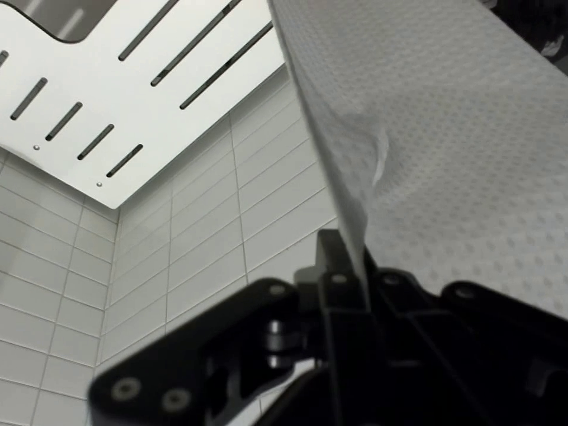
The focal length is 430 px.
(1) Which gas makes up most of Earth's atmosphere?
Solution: Nitrogen
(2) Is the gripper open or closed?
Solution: The gripper is closed on the white sheet.
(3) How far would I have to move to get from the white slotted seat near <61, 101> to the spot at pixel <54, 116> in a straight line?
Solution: around 0.05 meters
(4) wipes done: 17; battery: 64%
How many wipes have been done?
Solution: 17 wipes
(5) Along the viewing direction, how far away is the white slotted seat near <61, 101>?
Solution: around 1.02 meters
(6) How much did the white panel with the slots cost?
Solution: Can't tell from the photo
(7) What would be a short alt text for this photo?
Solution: Gripper holding white textured sheet near tiled wall
